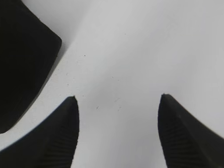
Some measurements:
Q1. Give the horizontal offset in the image from the fingertips to the bag at (11, 53). Roughly is fine.
A1. left by 0.10 m

Q2. If the gripper moves 0.2 m in the direction it points, is it still short of the bag at (11, 53), or not? Reply YES or NO.
A2. NO

